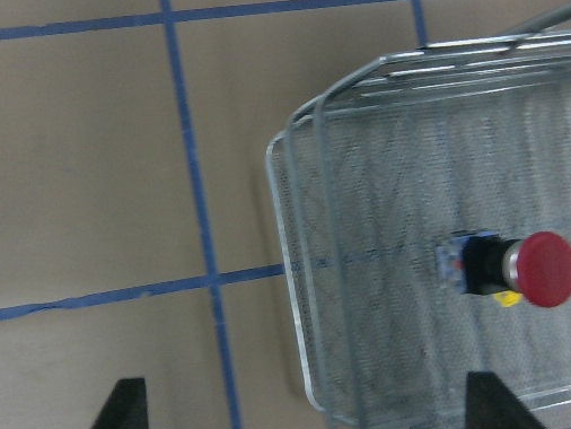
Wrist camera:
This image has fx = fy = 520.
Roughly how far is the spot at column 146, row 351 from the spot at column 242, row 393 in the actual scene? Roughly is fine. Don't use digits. nine centimetres
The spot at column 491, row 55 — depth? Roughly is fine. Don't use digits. thirty-four centimetres
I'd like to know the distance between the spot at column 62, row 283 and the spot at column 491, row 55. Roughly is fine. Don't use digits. thirty-eight centimetres
